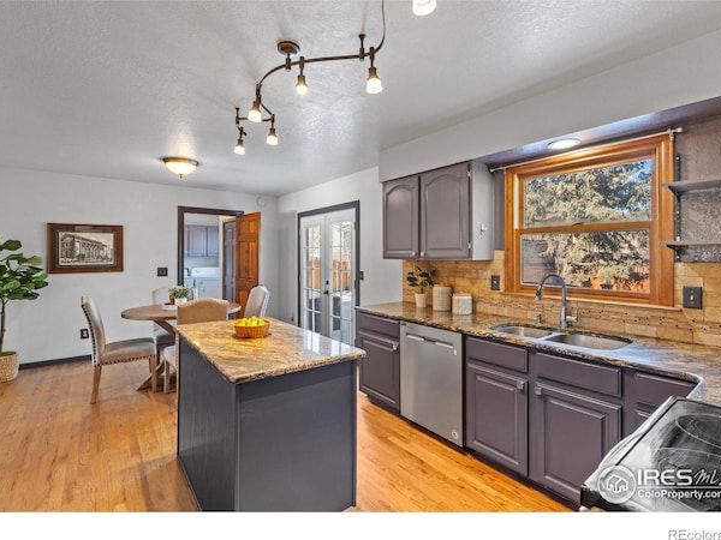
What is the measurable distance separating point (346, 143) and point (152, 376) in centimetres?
295

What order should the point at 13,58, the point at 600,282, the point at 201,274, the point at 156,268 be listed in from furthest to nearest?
the point at 201,274 > the point at 156,268 > the point at 600,282 > the point at 13,58

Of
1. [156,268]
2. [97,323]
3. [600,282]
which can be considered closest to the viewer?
[600,282]

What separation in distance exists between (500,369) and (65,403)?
3.76 m

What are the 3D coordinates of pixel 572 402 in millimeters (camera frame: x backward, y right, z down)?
(-1956, 1114, 697)

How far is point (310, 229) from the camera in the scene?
219 inches

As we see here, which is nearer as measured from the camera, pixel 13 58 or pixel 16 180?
pixel 13 58

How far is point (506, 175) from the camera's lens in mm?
2906

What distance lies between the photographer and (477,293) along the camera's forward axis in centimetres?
315

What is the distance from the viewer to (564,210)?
8.67ft

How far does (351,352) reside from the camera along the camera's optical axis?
1.88 meters

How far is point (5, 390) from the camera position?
3.71m

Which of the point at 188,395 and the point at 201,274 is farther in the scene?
the point at 201,274

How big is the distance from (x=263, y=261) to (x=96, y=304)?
91.6 inches

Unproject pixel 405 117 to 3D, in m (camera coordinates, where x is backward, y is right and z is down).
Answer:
(-2.75, 0.33, -1.13)

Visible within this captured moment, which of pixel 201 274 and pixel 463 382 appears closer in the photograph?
pixel 463 382

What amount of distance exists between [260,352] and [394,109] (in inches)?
73.5

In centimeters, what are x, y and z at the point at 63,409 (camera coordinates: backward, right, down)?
(-326, -260, 123)

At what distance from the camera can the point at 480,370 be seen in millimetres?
2412

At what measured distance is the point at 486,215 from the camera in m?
2.94

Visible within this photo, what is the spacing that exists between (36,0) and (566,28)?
2.25 metres

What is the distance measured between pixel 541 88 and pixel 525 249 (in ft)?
3.73

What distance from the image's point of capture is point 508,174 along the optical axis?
2.90 metres
